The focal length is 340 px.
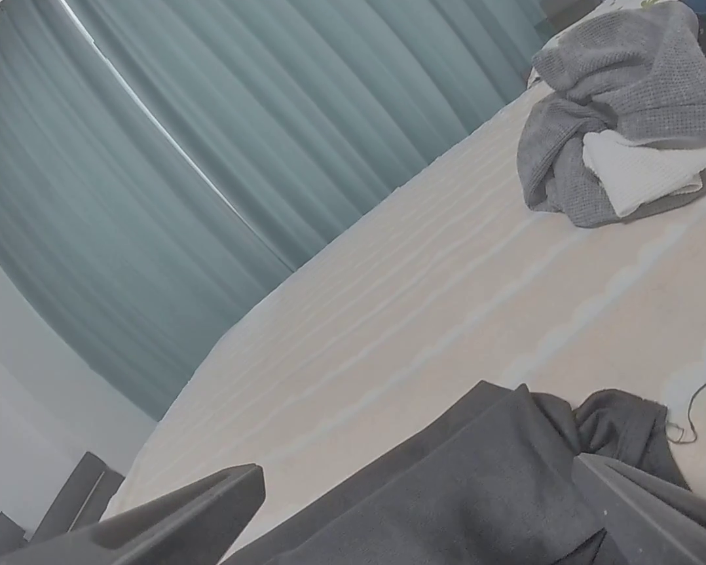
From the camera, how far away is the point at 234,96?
132.7 cm

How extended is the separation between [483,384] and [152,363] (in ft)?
7.410

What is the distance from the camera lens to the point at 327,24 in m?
1.183

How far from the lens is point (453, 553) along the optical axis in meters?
0.102

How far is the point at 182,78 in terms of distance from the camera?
1308 mm

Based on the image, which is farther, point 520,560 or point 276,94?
point 276,94

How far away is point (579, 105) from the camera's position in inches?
9.48

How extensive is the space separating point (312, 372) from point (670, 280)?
0.362 meters

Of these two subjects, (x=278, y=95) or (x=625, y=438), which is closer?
(x=625, y=438)

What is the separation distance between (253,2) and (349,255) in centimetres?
122.4

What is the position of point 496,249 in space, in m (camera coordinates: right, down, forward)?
(0.137, -0.033, 0.308)

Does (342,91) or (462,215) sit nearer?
(462,215)

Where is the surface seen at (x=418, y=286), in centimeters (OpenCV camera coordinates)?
(7.2, 0.4, 37.3)

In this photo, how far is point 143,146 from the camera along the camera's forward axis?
143.8cm

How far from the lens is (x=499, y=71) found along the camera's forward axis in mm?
1211

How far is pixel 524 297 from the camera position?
0.224 m

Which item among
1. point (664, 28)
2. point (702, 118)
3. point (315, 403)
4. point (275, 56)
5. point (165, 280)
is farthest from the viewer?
point (165, 280)

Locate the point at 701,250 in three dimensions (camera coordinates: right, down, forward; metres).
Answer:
(0.194, -0.021, 0.130)

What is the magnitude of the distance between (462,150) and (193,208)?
124.8 centimetres

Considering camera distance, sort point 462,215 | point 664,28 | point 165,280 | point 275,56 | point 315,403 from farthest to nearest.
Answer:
point 165,280 → point 275,56 → point 462,215 → point 315,403 → point 664,28

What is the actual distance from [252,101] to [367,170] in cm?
57.1

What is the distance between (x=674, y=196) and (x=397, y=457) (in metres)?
0.248

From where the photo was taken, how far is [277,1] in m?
1.155
